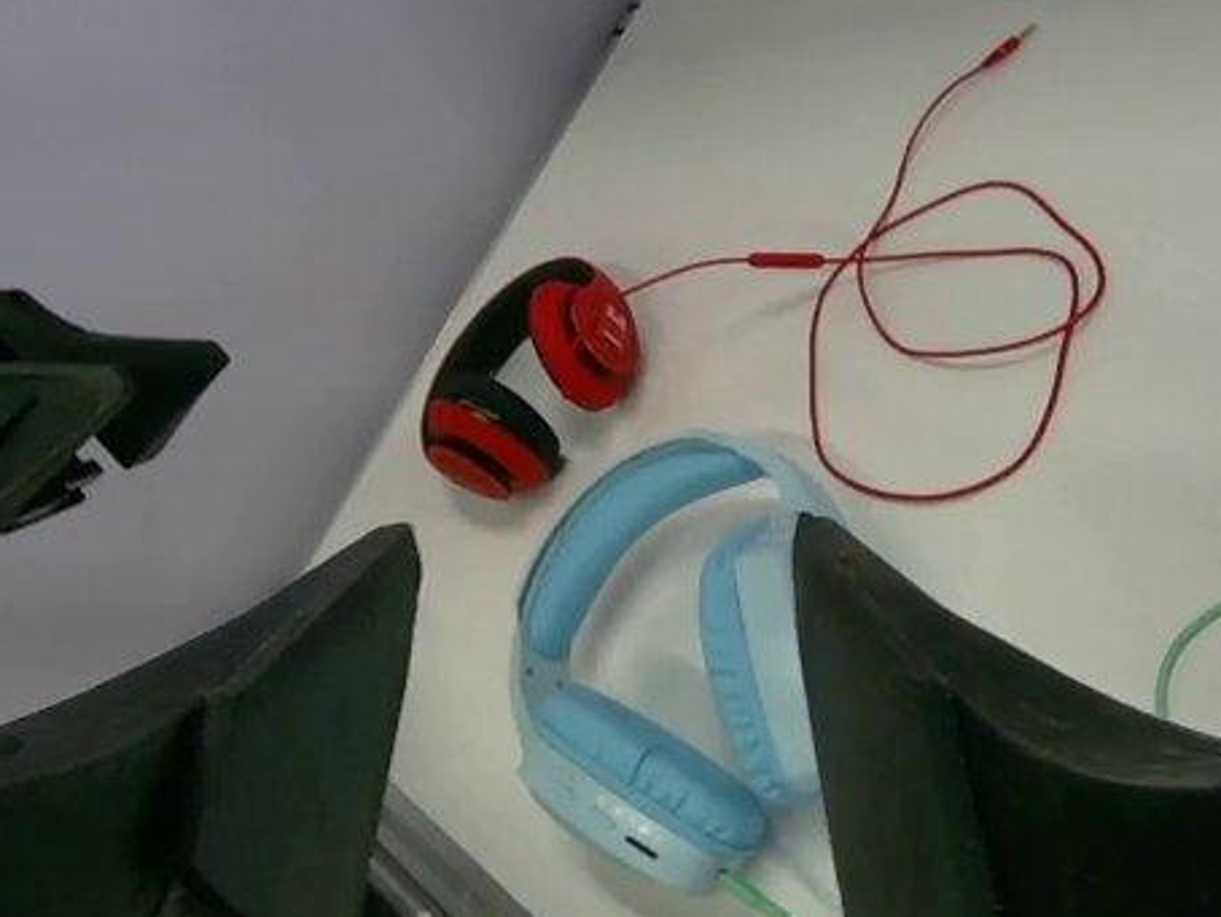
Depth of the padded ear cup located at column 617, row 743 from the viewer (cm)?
about 43.0 centimeters

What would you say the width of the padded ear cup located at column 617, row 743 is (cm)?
about 3.0 centimeters

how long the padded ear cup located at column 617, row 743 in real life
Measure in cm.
about 10.6 centimeters

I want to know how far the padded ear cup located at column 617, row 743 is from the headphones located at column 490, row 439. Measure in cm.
about 25.6 centimeters

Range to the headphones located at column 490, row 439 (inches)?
about 25.3 inches

